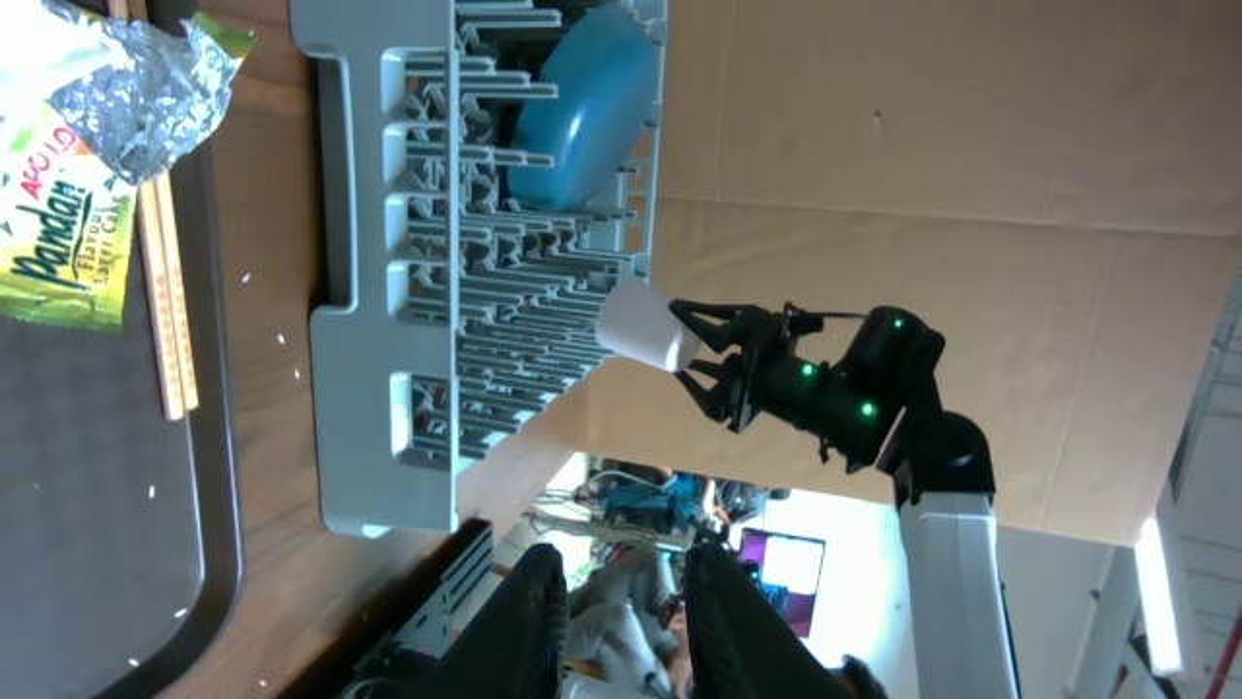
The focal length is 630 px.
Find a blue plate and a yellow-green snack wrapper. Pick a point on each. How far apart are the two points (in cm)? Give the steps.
Blue plate: at (579, 127), depth ~ 52.5 cm
Yellow-green snack wrapper: at (66, 202), depth ~ 24.9 cm
Difference in the image plane ~ 22.4 cm
Depth difference = 52.5 - 24.9 = 27.6 cm
Distance = sqrt(difference in the image plane**2 + depth difference**2) = sqrt(22.4**2 + 27.6**2) = 35.5 cm
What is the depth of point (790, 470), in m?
0.921
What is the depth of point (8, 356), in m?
0.246
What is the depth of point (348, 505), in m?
0.427
